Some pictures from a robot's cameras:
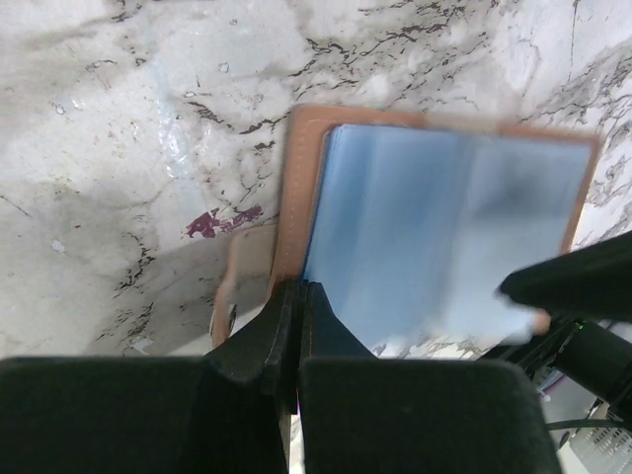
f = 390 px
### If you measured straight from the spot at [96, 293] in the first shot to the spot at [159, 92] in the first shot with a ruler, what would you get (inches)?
2.4

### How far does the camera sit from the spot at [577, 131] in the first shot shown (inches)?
9.2

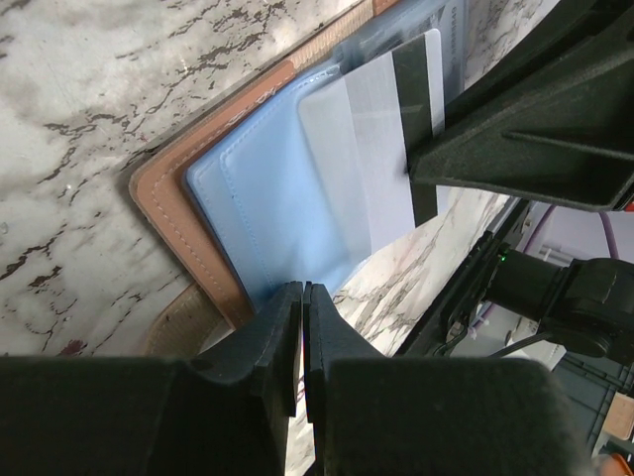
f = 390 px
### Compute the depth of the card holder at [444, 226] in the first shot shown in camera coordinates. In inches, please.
6.9

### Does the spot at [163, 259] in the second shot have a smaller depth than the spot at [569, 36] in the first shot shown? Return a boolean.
True

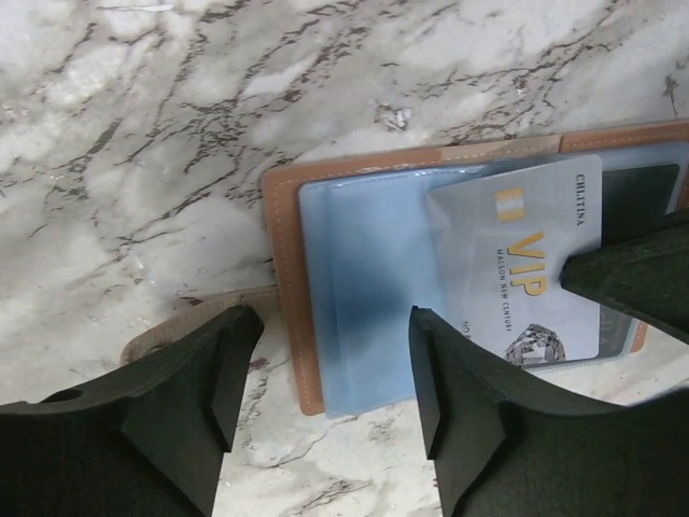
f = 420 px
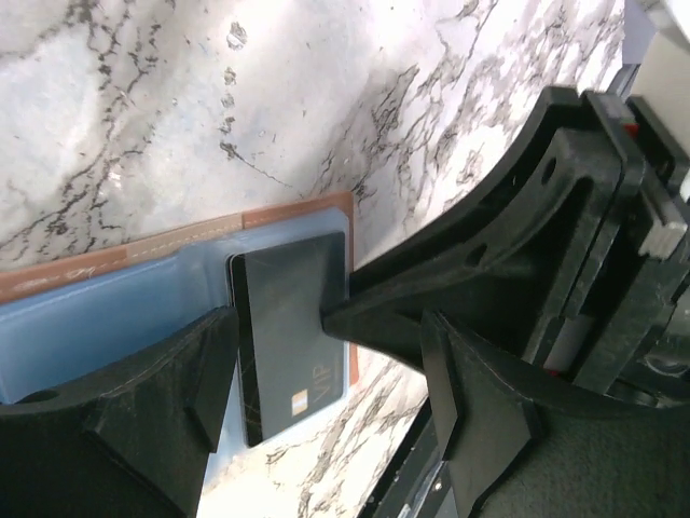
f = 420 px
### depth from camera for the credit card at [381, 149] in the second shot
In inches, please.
5.8

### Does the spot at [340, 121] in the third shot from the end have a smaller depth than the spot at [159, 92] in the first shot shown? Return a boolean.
False

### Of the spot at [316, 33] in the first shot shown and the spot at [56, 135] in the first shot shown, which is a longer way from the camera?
spot at [316, 33] in the first shot shown

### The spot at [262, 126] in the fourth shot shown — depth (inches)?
6.0

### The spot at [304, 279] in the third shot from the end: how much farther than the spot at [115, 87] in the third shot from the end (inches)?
2.7

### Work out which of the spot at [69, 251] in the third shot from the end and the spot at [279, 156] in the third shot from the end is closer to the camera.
spot at [69, 251] in the third shot from the end

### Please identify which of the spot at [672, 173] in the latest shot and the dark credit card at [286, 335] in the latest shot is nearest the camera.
spot at [672, 173] in the latest shot

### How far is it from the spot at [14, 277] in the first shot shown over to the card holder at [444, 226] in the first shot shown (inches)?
6.2

